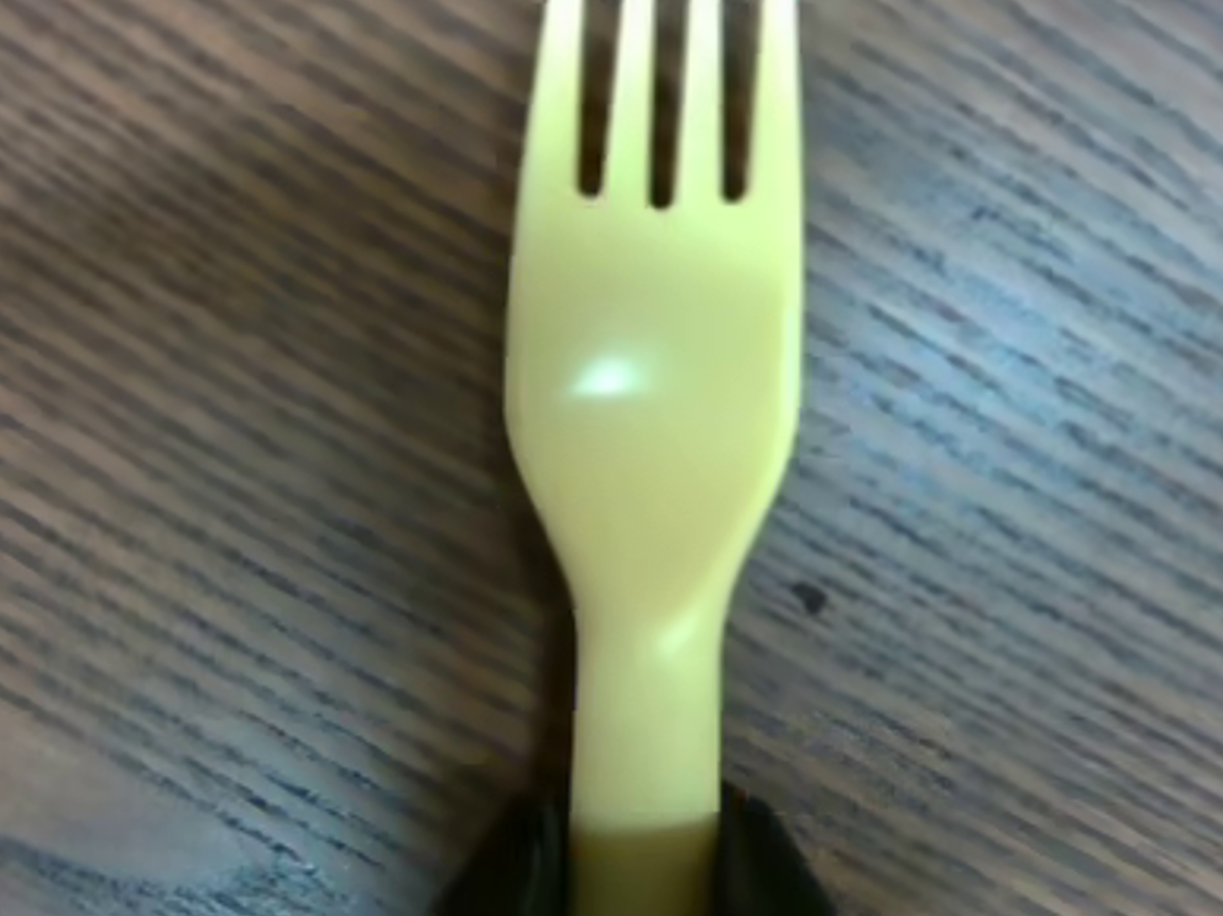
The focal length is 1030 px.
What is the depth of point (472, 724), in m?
0.10
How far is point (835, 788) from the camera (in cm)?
9.8
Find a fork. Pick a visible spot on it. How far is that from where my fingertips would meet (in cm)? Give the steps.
Where the fingertips would meet: at (643, 837), depth ≈ 9.5 cm
Fork: at (658, 285), depth ≈ 8.7 cm
Ahead = object depth - fingertip depth = 8.7 - 9.5 = -0.8 cm
Right of the fingertips ≈ 0.1 cm
Down from the fingertips ≈ -5.0 cm
Distance = sqrt(ahead^2 + right^2 + down^2) = sqrt((-0.8)^2 + 0.1^2 + (-5.0)^2) = 5.1 cm
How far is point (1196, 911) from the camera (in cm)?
9.9
